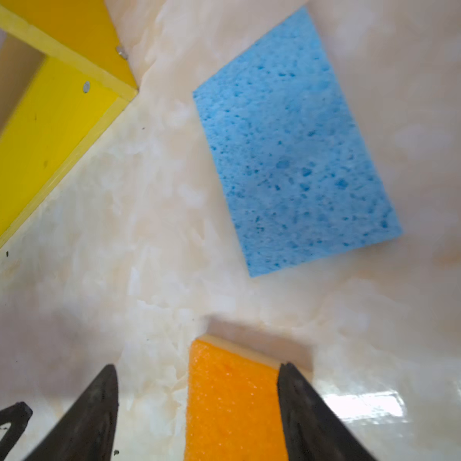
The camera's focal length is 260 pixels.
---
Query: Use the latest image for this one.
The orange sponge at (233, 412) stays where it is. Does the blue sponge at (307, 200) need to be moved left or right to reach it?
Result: left
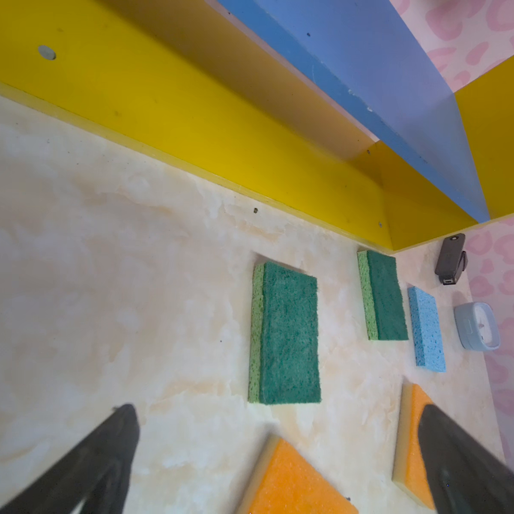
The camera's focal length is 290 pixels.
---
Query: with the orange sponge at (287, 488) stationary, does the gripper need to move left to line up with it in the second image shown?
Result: no
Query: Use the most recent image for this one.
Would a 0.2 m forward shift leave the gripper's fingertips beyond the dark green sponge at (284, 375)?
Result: yes
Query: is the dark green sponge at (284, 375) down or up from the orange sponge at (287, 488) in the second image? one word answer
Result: up
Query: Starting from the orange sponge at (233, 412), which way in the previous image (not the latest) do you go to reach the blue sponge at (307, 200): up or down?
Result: up
